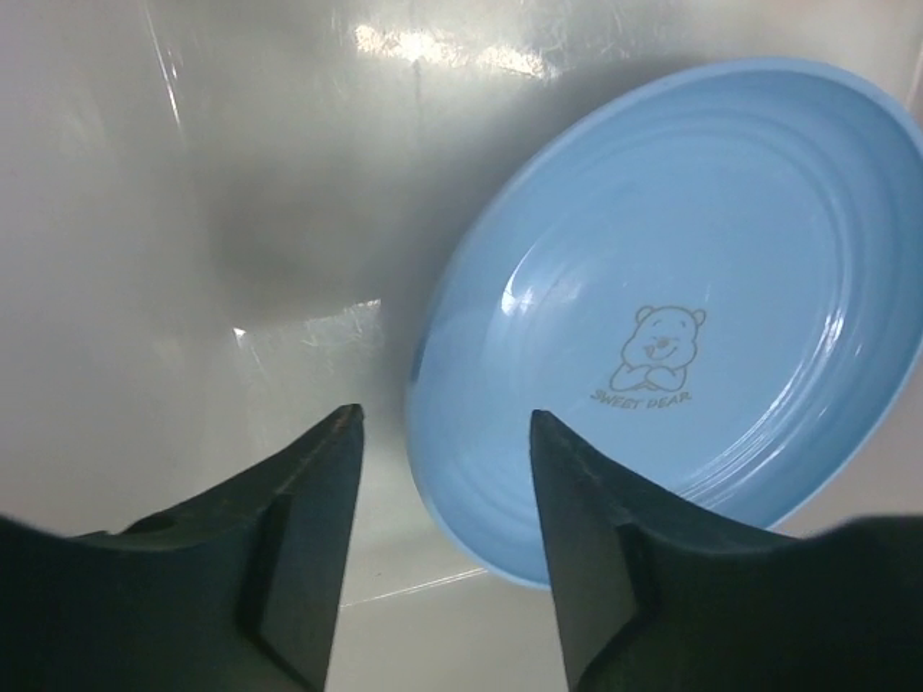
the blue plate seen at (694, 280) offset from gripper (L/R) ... right by 9 cm
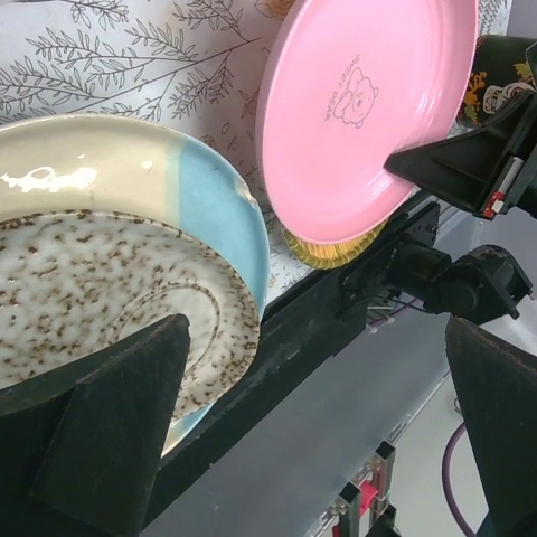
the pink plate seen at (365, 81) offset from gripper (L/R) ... right by 3 cm
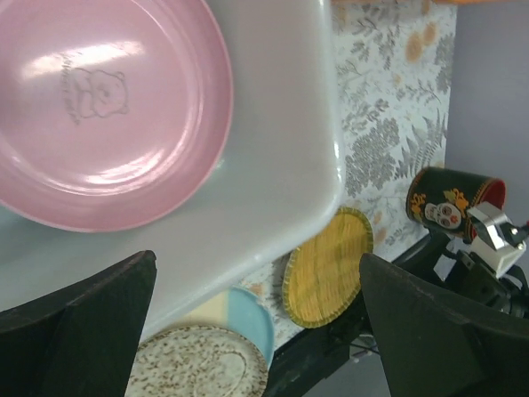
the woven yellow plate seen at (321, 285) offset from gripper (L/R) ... right by 9 cm
